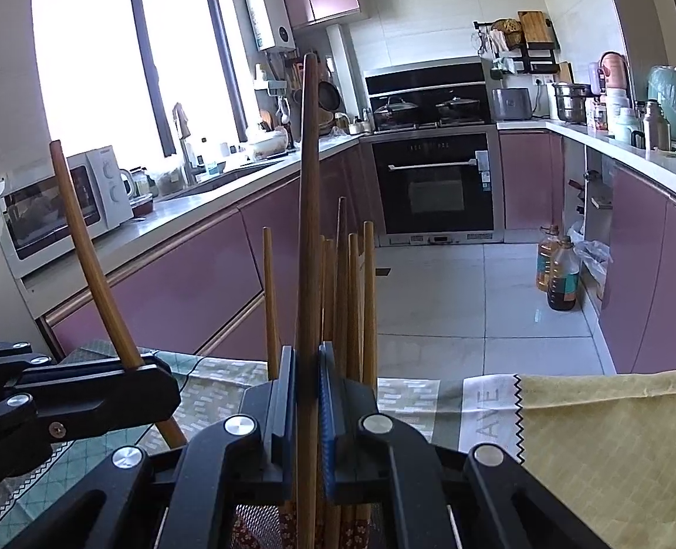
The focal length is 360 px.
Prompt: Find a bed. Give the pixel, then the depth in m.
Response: no bed in view

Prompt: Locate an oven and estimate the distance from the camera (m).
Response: (436, 179), 2.21 m

